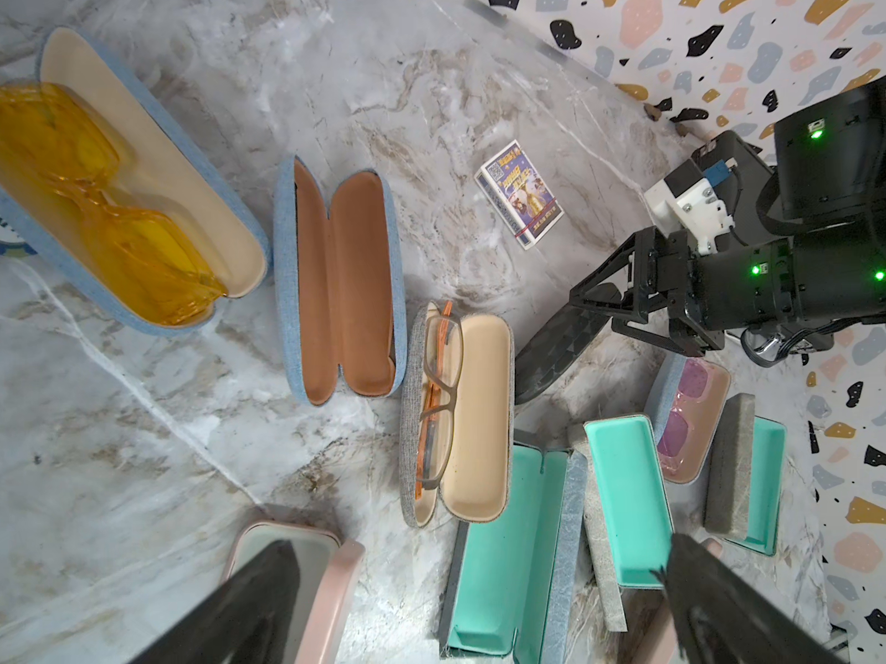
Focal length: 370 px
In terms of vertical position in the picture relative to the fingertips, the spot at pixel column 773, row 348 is further up.
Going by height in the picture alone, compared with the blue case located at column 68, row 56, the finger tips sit lower.
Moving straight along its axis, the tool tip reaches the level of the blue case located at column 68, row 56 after 19 centimeters.
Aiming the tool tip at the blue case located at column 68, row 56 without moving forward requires 23 centimeters left and 13 centimeters up.
